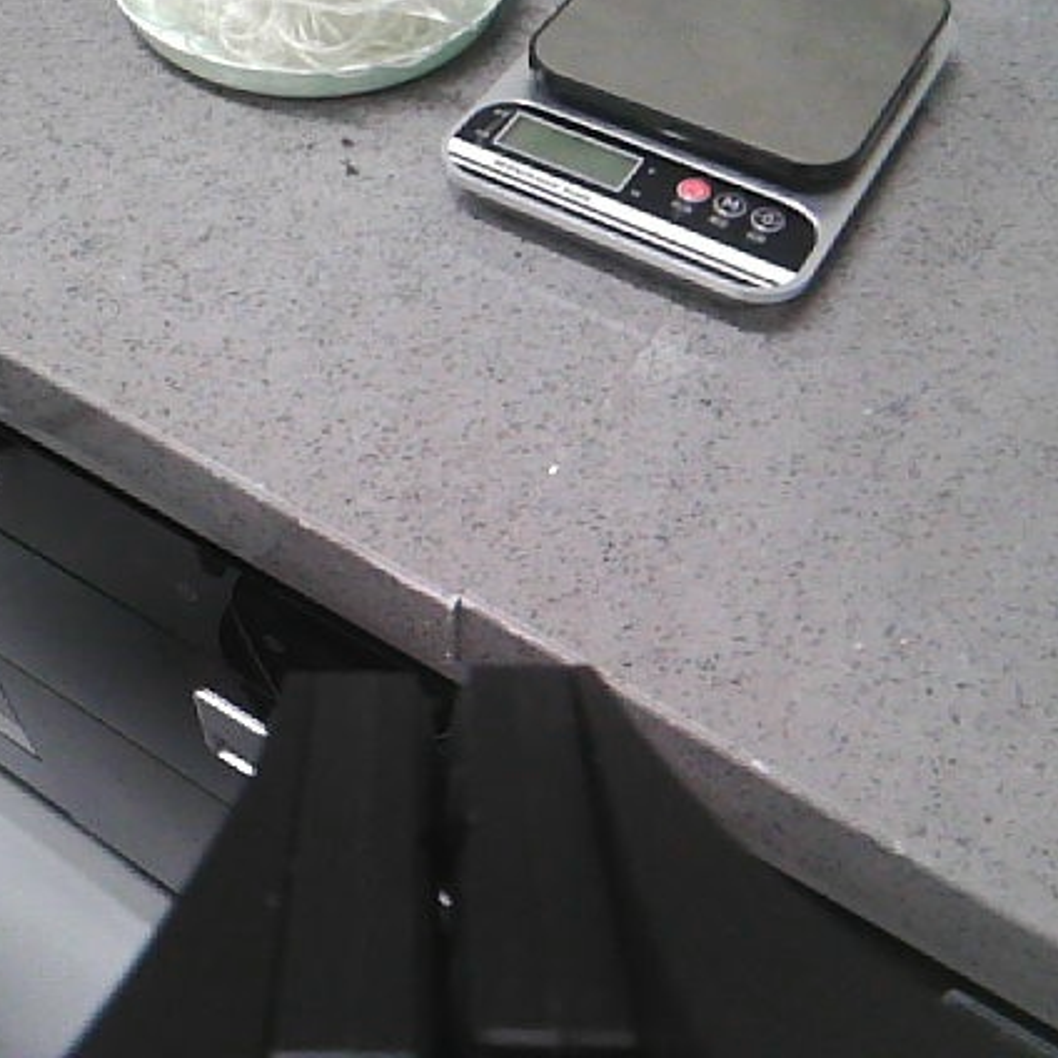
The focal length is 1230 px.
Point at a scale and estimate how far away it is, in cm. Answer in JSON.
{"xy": [702, 116], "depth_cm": 46.1}
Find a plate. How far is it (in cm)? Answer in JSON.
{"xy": [180, 46], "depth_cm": 51.5}
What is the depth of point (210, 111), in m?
0.518
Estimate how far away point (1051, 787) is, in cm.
33.7
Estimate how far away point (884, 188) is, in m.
0.490
